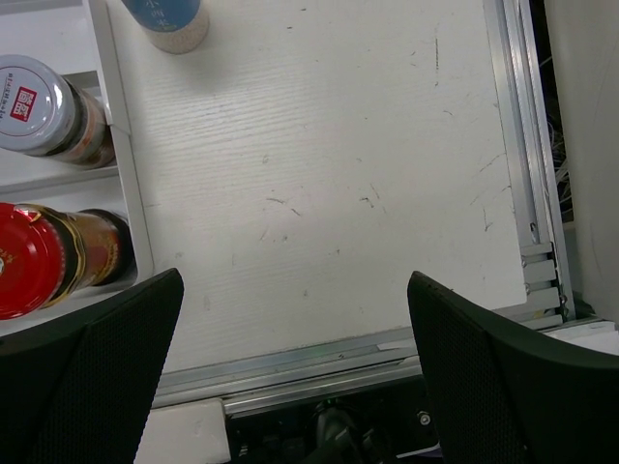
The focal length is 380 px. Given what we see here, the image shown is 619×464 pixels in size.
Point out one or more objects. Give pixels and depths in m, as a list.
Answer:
- metal rail [517, 145]: 0.384 m

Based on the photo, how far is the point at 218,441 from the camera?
35.1 centimetres

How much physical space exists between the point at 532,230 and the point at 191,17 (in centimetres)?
38.2

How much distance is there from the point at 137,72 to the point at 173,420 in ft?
1.05

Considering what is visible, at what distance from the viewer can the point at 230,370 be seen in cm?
35.8

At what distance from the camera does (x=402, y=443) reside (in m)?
0.37

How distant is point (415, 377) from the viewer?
370 mm

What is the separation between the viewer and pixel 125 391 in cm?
10.6

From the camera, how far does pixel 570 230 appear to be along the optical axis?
40.8 centimetres

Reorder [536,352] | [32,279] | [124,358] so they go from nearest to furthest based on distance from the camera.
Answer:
[536,352] < [124,358] < [32,279]

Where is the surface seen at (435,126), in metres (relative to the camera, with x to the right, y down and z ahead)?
(0.121, -0.107, 0.362)

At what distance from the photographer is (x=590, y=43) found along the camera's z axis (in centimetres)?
36.7

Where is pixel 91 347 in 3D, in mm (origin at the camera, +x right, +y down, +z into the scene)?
(-52, 26, 90)

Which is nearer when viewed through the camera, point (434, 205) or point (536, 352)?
point (536, 352)

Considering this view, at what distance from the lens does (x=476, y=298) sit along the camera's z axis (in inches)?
14.61

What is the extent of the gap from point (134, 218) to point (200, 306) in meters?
0.10

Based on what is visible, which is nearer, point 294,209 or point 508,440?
point 508,440

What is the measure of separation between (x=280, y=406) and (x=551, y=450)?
327mm
